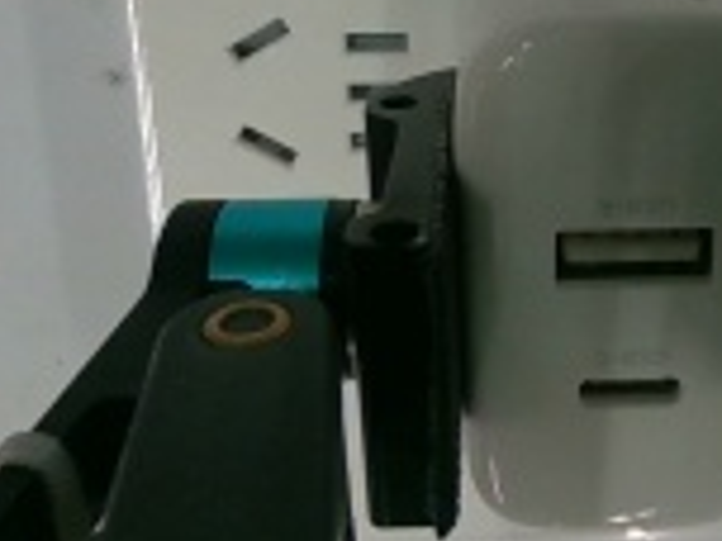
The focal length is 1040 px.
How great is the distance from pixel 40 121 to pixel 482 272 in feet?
0.318

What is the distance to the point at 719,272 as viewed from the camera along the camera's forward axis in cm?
8.9

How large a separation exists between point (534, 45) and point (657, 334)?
2.9 cm

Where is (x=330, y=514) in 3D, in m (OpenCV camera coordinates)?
(-0.001, 0.013, 0.059)

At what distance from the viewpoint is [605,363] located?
0.307ft

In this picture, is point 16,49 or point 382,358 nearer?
point 382,358

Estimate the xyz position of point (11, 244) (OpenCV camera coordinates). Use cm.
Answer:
(-5.5, -0.5, 17.5)

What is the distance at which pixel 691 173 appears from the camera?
0.280 feet

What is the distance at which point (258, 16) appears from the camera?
0.127 metres

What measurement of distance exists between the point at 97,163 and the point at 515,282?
0.095 m

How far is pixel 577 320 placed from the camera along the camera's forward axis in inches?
3.63

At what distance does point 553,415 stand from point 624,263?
16mm

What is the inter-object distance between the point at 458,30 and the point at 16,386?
0.105 m

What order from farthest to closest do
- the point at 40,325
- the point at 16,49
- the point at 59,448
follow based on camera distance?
the point at 40,325, the point at 16,49, the point at 59,448

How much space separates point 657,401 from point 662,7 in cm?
3.6

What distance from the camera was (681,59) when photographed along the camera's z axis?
8.2cm

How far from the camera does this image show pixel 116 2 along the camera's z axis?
0.156m

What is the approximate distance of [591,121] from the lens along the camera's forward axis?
0.084m

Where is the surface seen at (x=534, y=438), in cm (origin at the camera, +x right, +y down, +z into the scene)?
(1.6, 1.6, 9.7)

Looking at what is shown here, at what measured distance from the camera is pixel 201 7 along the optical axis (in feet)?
0.417

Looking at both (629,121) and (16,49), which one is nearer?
(629,121)

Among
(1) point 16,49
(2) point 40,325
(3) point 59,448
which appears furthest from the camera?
(2) point 40,325
